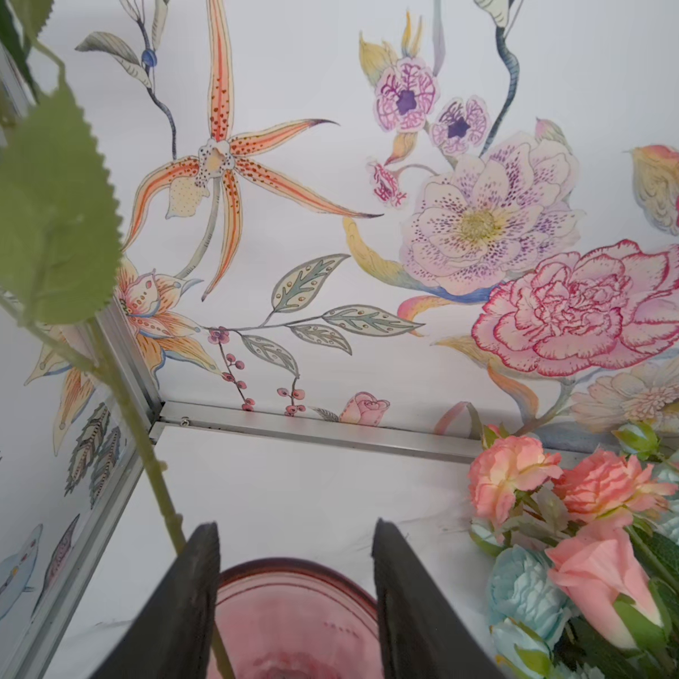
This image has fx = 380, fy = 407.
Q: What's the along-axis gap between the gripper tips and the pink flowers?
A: ~12.8 cm
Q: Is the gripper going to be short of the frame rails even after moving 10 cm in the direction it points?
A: Yep
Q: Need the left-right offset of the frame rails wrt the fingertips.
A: 2.3 cm to the right
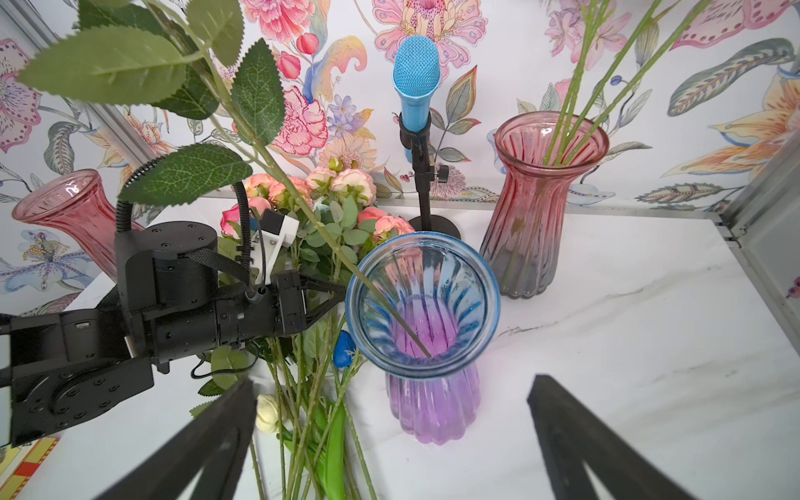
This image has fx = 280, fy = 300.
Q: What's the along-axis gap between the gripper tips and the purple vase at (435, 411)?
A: ~10.3 cm
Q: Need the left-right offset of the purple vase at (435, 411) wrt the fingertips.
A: 4.0 cm to the right
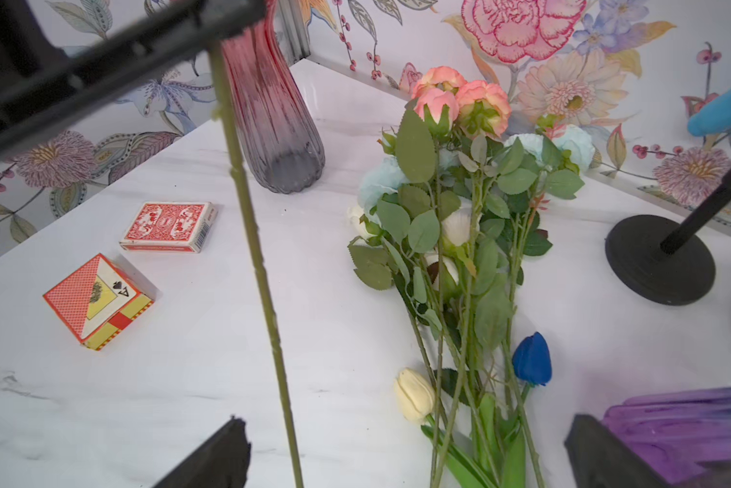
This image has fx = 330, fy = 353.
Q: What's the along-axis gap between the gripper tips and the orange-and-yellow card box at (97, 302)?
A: ~23.0 cm
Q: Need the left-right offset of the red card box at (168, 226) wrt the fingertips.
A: 30.2 cm to the left
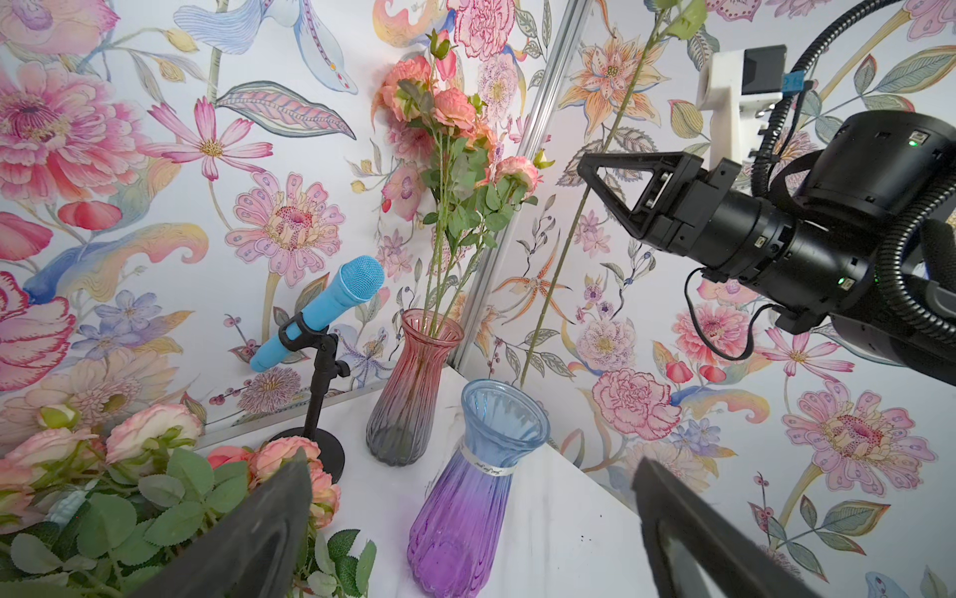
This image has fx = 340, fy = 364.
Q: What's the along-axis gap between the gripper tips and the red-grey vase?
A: ~32.0 cm
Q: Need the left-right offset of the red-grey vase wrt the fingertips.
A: 9.6 cm to the left
